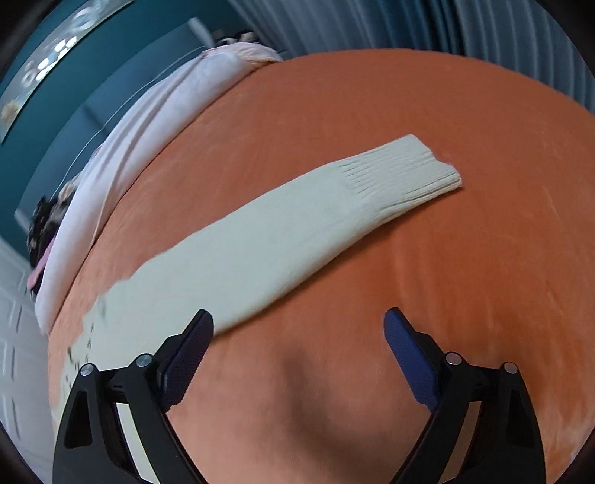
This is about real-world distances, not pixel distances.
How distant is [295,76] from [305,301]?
63.8 centimetres

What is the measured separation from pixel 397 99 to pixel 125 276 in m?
0.530

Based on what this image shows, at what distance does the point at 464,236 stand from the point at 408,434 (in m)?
0.139

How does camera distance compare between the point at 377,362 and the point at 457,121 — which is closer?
the point at 377,362

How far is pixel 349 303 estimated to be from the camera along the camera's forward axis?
0.503 ft

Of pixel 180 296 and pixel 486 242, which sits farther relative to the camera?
pixel 180 296

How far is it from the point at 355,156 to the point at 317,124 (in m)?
0.132

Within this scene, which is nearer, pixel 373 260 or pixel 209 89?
pixel 373 260

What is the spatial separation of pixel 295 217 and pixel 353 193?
54 millimetres

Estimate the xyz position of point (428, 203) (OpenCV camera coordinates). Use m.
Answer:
(0.107, -0.039, 0.166)

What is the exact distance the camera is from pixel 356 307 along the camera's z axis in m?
0.149

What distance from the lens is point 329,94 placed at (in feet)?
1.180

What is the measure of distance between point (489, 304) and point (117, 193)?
0.947 metres

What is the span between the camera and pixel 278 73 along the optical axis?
63.3 cm

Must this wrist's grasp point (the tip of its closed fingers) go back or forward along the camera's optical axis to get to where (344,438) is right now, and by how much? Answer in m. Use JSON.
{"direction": "back", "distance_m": 0.025}

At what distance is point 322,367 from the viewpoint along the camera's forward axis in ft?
0.447

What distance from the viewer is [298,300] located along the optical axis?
172 millimetres

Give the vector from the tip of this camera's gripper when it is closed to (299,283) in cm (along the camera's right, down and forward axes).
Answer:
(-0.1, -1.2, 4.4)

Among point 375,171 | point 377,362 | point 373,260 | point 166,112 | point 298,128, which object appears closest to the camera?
point 377,362

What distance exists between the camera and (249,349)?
0.165 metres

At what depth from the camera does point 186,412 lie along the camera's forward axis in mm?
150

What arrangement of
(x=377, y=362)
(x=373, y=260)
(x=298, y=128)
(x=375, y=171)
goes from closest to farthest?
1. (x=377, y=362)
2. (x=373, y=260)
3. (x=375, y=171)
4. (x=298, y=128)

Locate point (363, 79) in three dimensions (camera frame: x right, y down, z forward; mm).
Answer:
(127, -341, 354)

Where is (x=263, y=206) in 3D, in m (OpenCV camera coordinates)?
(-0.036, -0.045, 0.231)

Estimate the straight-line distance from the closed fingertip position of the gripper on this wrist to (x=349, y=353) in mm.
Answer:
42

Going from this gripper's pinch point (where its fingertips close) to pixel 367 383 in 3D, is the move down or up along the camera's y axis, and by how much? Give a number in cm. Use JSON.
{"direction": "down", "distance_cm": 4.4}

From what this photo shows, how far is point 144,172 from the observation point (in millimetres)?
645
